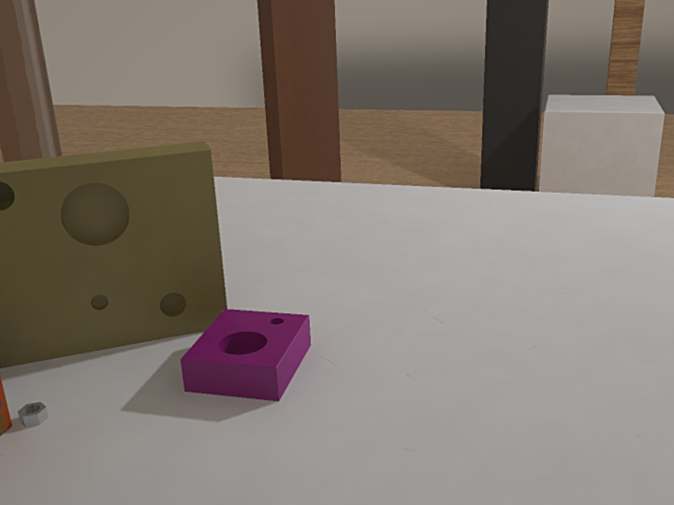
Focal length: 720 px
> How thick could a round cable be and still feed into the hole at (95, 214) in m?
0.05 m
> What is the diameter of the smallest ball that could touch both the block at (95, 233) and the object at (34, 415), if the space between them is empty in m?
0.08 m
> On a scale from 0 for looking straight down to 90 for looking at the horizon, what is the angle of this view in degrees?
69 deg
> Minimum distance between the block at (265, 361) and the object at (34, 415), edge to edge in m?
0.09 m
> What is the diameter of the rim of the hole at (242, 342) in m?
0.04 m
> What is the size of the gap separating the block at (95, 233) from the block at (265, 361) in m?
0.02 m
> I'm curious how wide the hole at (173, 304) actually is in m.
0.02 m
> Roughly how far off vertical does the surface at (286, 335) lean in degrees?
90 deg
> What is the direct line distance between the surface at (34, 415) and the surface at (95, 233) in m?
0.15 m
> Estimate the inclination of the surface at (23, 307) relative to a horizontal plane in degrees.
90 deg
